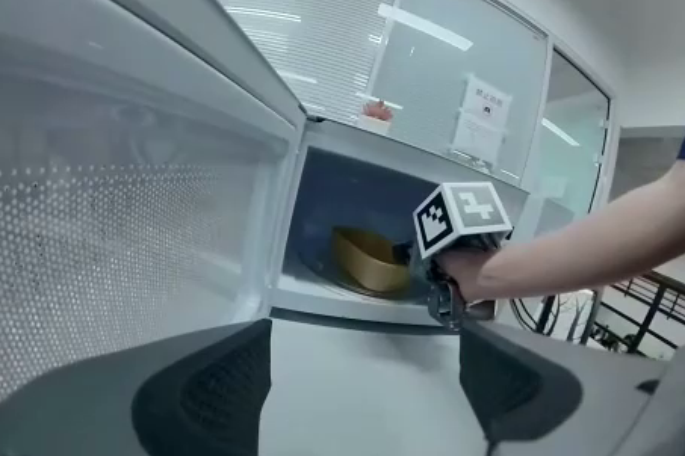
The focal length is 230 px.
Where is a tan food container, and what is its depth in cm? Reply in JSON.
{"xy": [366, 257], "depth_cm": 32.2}
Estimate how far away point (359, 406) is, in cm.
18.0
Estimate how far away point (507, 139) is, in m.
1.247
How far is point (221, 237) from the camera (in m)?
0.140
